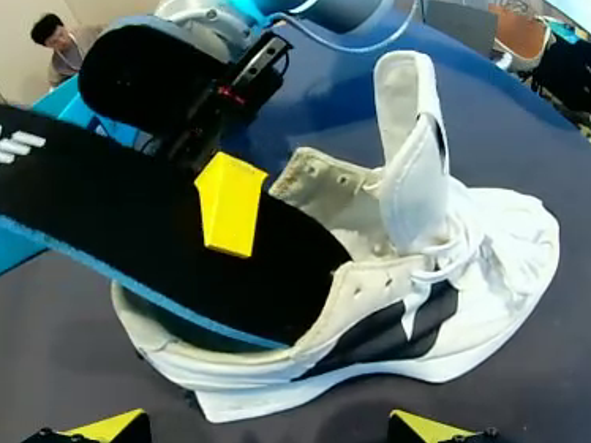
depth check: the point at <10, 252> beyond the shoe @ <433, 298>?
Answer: Yes
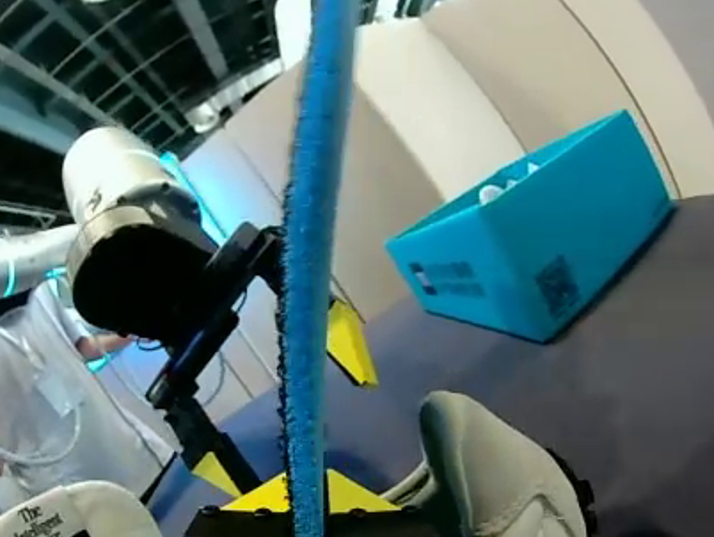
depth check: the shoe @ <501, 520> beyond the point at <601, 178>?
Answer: No
